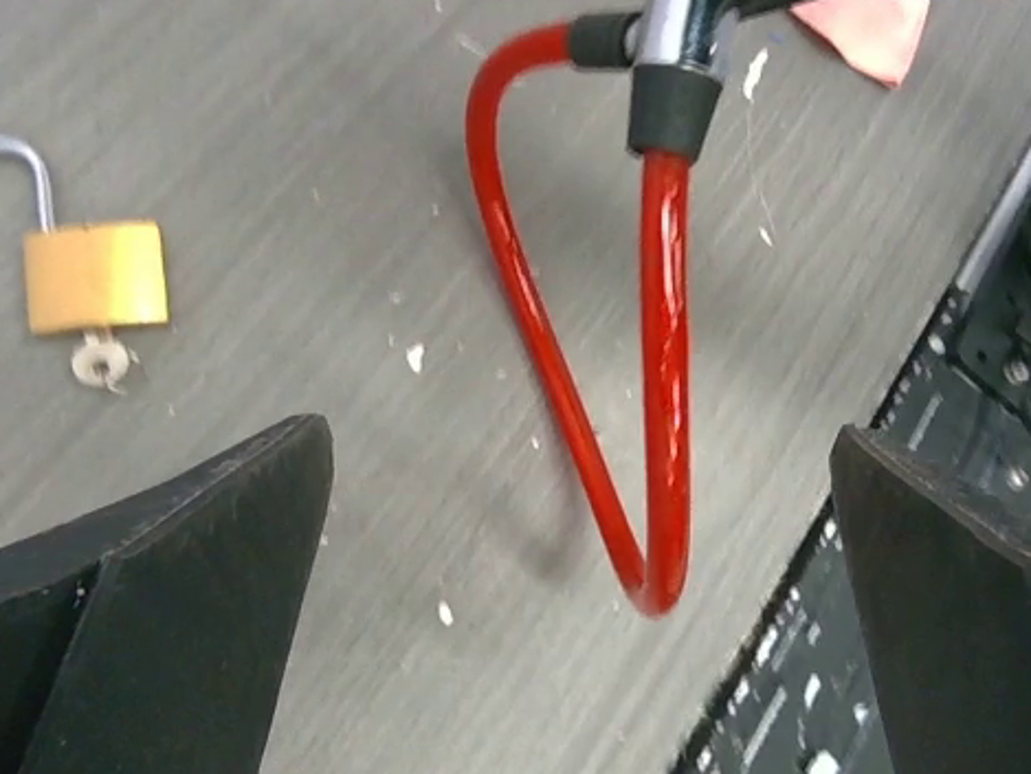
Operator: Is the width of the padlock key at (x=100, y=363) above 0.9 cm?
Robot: Yes
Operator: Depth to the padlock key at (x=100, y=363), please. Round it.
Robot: 33 cm
